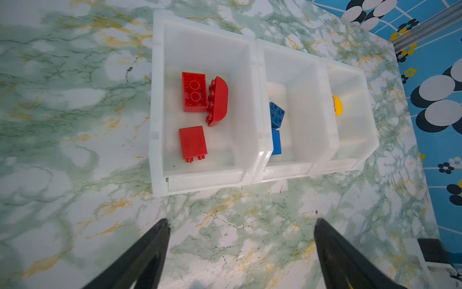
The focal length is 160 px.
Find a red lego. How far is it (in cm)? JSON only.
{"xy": [217, 109], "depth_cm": 22.4}
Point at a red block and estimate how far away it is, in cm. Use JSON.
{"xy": [191, 134], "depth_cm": 22.0}
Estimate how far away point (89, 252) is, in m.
0.17
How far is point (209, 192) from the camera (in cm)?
23.3
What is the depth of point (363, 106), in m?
0.30
